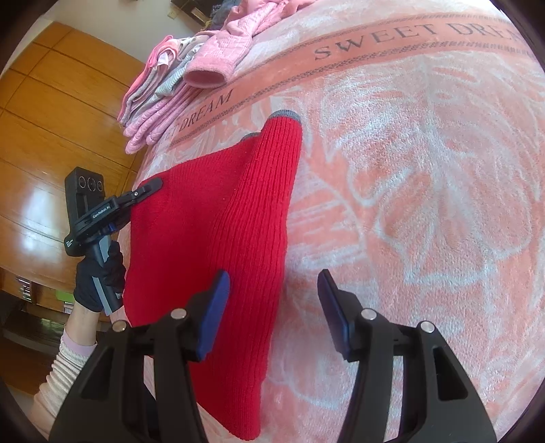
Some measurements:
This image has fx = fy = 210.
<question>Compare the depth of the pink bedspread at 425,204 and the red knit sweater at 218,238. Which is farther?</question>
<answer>The red knit sweater.</answer>
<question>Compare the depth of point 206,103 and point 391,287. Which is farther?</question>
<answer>Point 206,103.</answer>
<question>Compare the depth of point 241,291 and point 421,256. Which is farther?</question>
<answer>Point 241,291.</answer>
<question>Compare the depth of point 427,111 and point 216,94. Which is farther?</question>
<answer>Point 216,94.</answer>
